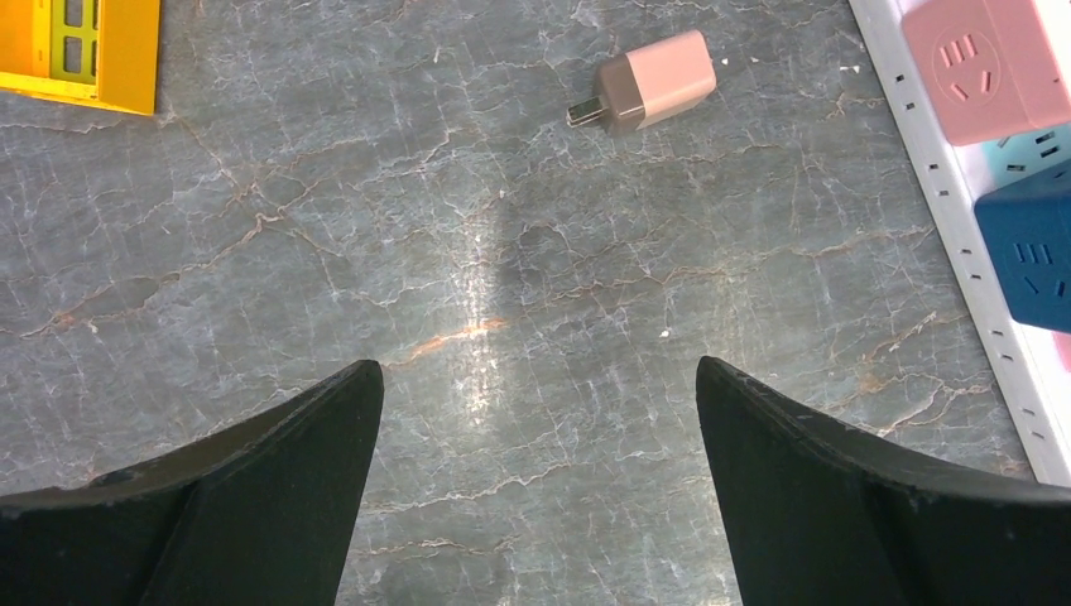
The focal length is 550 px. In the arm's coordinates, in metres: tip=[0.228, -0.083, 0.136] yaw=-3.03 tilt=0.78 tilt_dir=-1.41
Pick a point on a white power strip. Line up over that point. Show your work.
White power strip: pixel (961, 173)
Where the gripper would land: (553, 315)
Offset right in the picture ~ 0.174 m
Offset up in the picture ~ 0.064 m
Picture right, in the arm's axes = (cos(yaw), sin(yaw)) = (cos(-3.03), sin(-3.03)) = (-0.994, -0.111)
Picture up, in the arm's axes = (-sin(yaw), cos(yaw)) = (0.111, -0.994)
Move = offset right * picture right + offset up * picture up = 0.174 * (-0.994, -0.111) + 0.064 * (0.111, -0.994) = (-0.166, -0.083) m
New position = tip + move = (0.228, -0.083) + (-0.166, -0.083) = (0.062, -0.166) m
Length of the move = sqrt((-0.166)**2 + (-0.083)**2) = 0.186 m
Lined up before the move (within 0.02 m)? 0.186 >= 0.02, so no
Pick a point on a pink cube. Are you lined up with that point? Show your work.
Pink cube: pixel (990, 44)
Where the gripper would land: (553, 315)
Offset right in the picture ~ 0.150 m
Offset up in the picture ~ 0.101 m
Picture right, in the arm's axes = (cos(yaw), sin(yaw)) = (cos(-3.03), sin(-3.03)) = (-0.994, -0.111)
Picture up, in the arm's axes = (-sin(yaw), cos(yaw)) = (0.111, -0.994)
Move = offset right * picture right + offset up * picture up = 0.150 * (-0.994, -0.111) + 0.101 * (0.111, -0.994) = (-0.138, -0.117) m
New position = tip + move = (0.228, -0.083) + (-0.138, -0.117) = (0.090, -0.200) m
Length of the move = sqrt((-0.138)**2 + (-0.117)**2) = 0.181 m
Lined up (within 0.02 m)? 0.181 >= 0.02, so no
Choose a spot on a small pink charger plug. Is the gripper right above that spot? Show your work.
Small pink charger plug: pixel (656, 81)
Where the gripper would land: (553, 315)
Offset right in the picture ~ 0.043 m
Offset up in the picture ~ 0.100 m
Picture right, in the arm's axes = (cos(yaw), sin(yaw)) = (cos(-3.03), sin(-3.03)) = (-0.994, -0.111)
Picture up, in the arm's axes = (-sin(yaw), cos(yaw)) = (0.111, -0.994)
Move = offset right * picture right + offset up * picture up = 0.043 * (-0.994, -0.111) + 0.100 * (0.111, -0.994) = (-0.032, -0.104) m
New position = tip + move = (0.228, -0.083) + (-0.032, -0.104) = (0.196, -0.187) m
Length of the move = sqrt((-0.032)**2 + (-0.104)**2) = 0.109 m
Lined up (within 0.02 m)? 0.109 >= 0.02, so no
